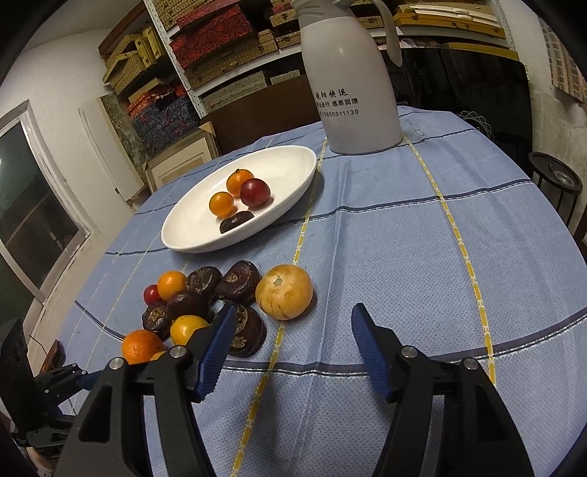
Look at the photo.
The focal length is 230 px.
Query: Checking: how far is the grey jug at (352, 92) from my camera right now?
[A] 26.3 cm
[B] 57.7 cm
[C] 126.6 cm
[D] 12.0 cm
Result: [A] 26.3 cm
Query: Which is further off, the yellow-tan fruit at (283, 292) or the spot at (274, 127)?
[A] the spot at (274, 127)
[B] the yellow-tan fruit at (283, 292)
Result: [A] the spot at (274, 127)
Query: Say whether the spot at (134, 186) is located less than 300 cm from the camera that shot this.
[A] Yes
[B] No
Result: [A] Yes
Query: What's the distance from my viewpoint to the spot at (201, 102)?
[A] 102.9 cm
[B] 216.8 cm
[C] 23.2 cm
[D] 48.8 cm
Result: [A] 102.9 cm
Query: Between the grey jug at (352, 92) and the spot at (134, 186), how far is it?
[A] 534.1 cm
[B] 87.9 cm
[C] 160.4 cm
[D] 292.7 cm
Result: [C] 160.4 cm
